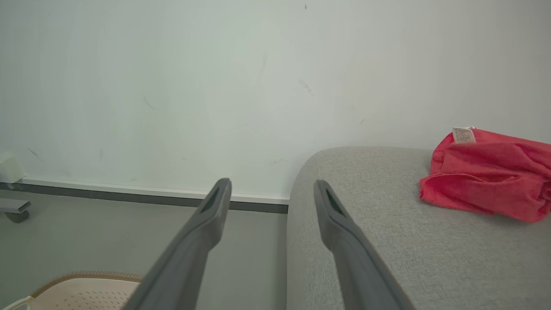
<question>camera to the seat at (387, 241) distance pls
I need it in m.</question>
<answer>0.23m</answer>
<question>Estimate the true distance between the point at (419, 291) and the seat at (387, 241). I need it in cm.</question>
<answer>6cm</answer>
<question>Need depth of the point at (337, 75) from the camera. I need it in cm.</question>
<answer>50cm</answer>
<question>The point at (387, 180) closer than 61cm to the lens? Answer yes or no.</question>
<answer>yes</answer>
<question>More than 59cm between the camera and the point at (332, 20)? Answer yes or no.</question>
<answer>no</answer>
